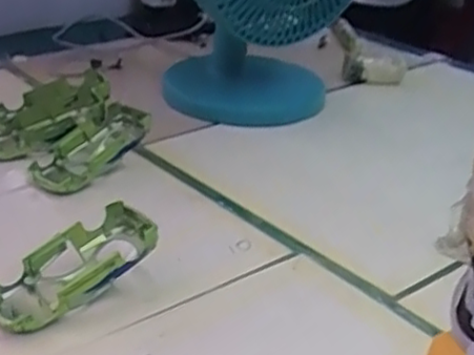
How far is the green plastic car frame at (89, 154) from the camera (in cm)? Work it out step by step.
Edge pixels: (42, 189), (137, 109)
Actual span ≈ 12.4 cm
Span in pixels = √((137 - 42)² + (189 - 109)²) = 124 px
Focal length ≈ 700 px
Distance = focal length · actual span / span in pixels = 700 · 12.4 / 124 = 70.0 cm
